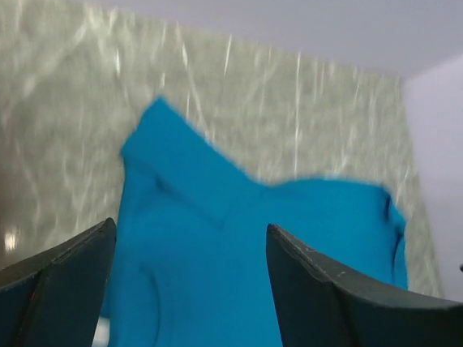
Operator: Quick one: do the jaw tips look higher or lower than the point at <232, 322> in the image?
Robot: higher
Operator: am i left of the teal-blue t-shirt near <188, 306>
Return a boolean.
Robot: false
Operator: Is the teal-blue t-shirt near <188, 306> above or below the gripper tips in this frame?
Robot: below
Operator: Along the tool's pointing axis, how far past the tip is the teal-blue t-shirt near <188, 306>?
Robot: approx. 5.1 cm
